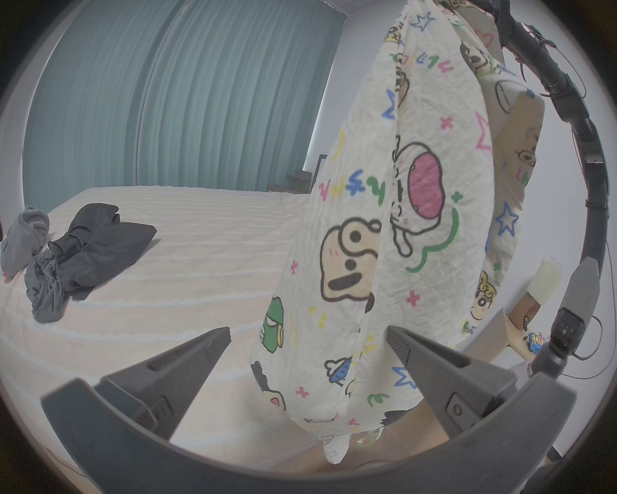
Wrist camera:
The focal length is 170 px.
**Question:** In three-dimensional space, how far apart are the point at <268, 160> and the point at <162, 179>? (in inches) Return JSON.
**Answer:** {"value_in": 41.8}

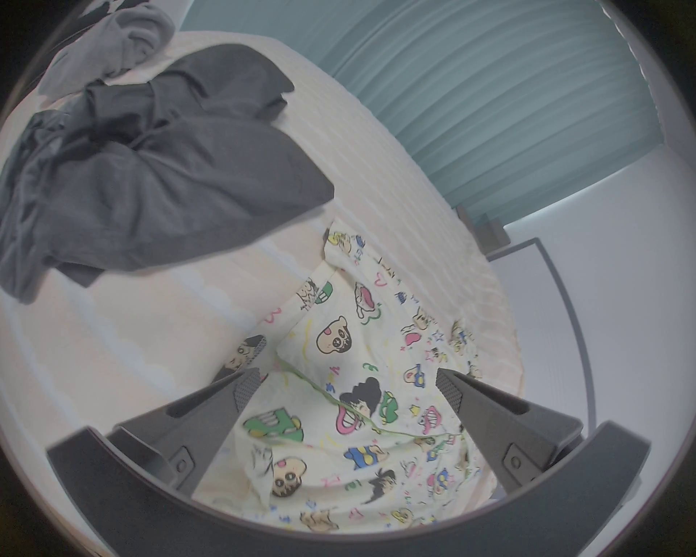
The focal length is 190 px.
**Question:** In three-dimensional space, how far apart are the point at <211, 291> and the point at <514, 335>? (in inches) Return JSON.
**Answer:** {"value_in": 41.2}

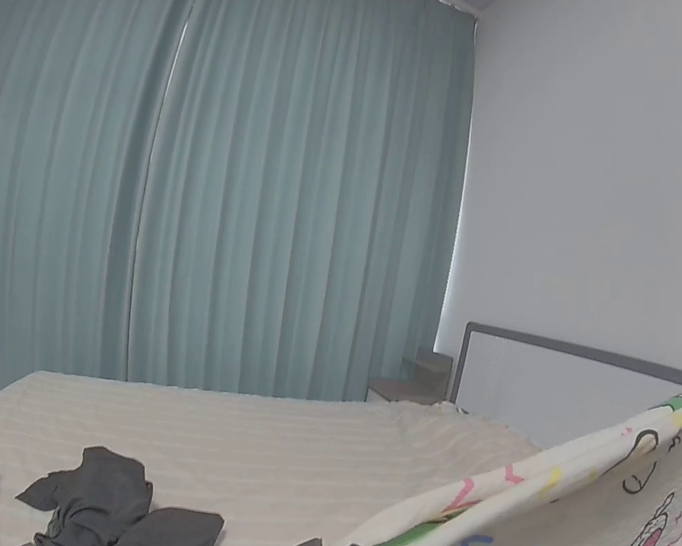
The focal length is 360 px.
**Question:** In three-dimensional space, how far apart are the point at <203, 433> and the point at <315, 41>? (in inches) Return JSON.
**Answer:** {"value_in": 79.8}

